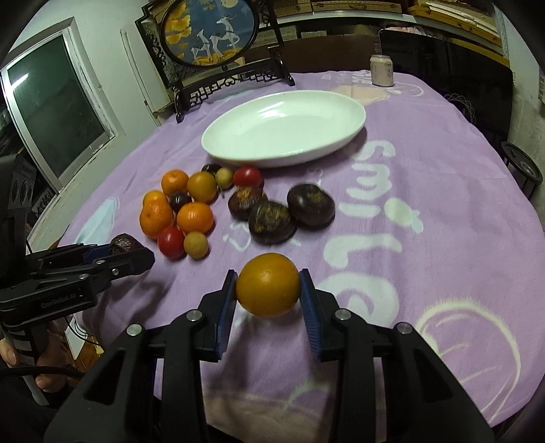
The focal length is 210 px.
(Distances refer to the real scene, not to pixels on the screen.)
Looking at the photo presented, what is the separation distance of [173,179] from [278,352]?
9.22 inches

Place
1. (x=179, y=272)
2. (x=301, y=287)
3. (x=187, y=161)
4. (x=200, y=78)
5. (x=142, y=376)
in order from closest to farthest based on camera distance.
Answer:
(x=142, y=376) < (x=301, y=287) < (x=179, y=272) < (x=187, y=161) < (x=200, y=78)

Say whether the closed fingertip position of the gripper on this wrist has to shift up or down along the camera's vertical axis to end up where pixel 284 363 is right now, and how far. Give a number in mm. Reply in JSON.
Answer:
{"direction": "down", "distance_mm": 54}

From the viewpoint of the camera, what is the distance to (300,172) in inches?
9.38

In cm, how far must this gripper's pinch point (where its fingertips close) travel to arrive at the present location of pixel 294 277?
2.6

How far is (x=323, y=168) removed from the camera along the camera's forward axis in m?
0.234

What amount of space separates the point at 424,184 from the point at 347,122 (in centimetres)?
15.5

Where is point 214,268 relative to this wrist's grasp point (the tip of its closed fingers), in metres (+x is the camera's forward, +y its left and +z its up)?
(0.051, 0.051, -0.005)

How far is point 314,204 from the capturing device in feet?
0.548

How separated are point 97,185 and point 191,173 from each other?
4.100 feet

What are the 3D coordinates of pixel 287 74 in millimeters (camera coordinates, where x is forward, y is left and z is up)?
(533, -56, 463)

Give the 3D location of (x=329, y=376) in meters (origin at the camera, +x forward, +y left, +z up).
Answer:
(0.099, -0.036, -0.093)

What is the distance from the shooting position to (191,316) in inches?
2.95

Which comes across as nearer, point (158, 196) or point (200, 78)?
point (158, 196)

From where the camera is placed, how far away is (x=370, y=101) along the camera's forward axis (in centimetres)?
33.7

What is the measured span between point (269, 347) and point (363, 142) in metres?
0.261

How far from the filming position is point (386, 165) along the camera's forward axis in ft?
0.685

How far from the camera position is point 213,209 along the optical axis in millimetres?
235

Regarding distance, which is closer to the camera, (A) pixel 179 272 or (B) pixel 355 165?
(A) pixel 179 272

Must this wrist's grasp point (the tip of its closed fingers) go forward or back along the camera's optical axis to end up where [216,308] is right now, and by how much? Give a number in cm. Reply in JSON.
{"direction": "back", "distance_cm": 4.5}

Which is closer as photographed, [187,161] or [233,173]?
[233,173]

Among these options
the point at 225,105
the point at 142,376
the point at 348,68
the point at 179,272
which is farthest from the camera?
the point at 348,68

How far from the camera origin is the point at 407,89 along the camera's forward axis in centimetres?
36.5

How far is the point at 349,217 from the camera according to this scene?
7.07 inches

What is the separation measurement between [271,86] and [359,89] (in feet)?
0.994

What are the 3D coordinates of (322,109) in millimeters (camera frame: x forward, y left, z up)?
(328, -94, 203)

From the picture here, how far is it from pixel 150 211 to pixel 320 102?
0.336m
